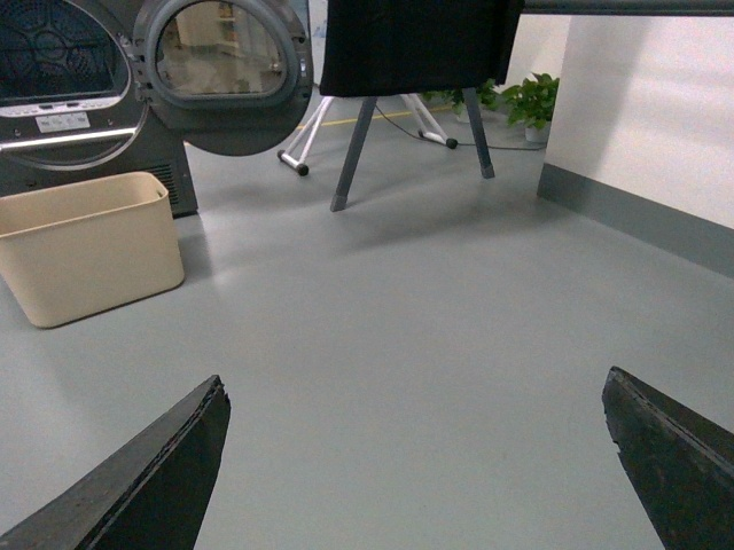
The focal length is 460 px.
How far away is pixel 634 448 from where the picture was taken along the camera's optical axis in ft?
0.288

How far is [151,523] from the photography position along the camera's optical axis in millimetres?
71

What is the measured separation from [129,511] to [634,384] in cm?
9.2

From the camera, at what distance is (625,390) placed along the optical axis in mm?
91

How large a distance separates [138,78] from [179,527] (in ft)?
4.285

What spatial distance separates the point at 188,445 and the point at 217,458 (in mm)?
15

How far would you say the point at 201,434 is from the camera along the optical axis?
85 mm

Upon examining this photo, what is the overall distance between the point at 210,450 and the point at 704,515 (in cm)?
8.7

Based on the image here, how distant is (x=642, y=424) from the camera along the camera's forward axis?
0.085 meters

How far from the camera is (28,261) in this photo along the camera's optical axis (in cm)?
94.5

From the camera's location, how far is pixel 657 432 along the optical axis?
81 millimetres

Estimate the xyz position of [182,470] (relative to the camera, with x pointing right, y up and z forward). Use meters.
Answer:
(-0.032, -0.033, 0.079)

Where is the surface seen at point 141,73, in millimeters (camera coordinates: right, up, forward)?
(-562, 516, 1128)

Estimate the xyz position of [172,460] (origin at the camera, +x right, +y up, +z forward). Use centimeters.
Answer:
(-3.2, -3.0, 7.6)

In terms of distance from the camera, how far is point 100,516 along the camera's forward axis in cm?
6.2

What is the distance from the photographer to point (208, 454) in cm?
8.9
